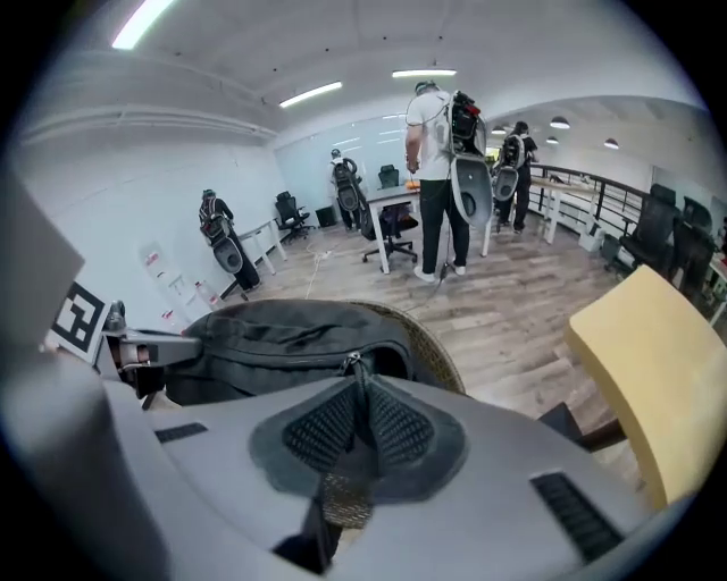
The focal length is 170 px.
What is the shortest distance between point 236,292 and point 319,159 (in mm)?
3845

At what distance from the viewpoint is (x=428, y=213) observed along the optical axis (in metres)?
1.196

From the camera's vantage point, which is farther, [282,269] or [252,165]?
[252,165]

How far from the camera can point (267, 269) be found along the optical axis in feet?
9.111

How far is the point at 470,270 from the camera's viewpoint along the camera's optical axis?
1567 mm

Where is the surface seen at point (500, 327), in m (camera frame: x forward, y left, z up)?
(1.004, -0.916, -0.247)

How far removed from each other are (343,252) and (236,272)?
1.614 metres

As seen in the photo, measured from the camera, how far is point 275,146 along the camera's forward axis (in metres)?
3.440

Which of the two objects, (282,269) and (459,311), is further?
(282,269)

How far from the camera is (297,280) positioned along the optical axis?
2158 millimetres

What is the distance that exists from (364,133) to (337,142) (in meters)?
0.701

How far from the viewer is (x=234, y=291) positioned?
94.99 inches

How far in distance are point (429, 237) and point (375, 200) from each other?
22.33 inches

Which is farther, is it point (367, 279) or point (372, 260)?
point (372, 260)

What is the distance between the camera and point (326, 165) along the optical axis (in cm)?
383.9

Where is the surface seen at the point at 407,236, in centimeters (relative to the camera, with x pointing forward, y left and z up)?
(248.3, -58.8, 83.7)

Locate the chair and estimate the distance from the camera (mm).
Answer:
(437, 354), 328 mm

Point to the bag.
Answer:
[284,339]

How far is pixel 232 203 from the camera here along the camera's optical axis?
2.557 meters
